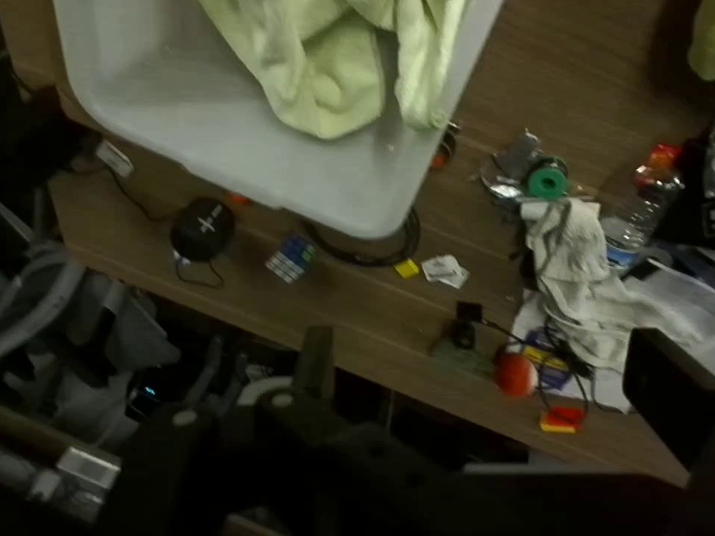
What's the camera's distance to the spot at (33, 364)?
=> approx. 2148 mm
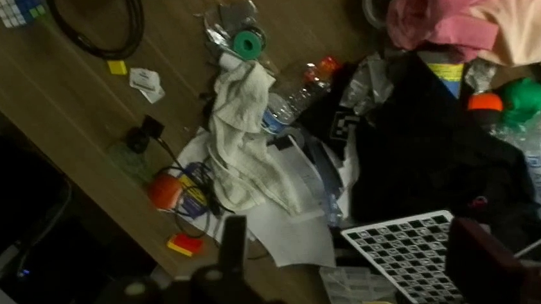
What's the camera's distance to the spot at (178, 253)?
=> approx. 1212 mm
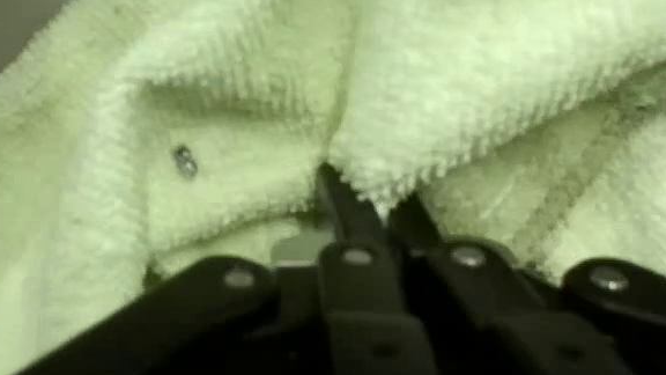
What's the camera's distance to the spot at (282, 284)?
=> approx. 131 mm
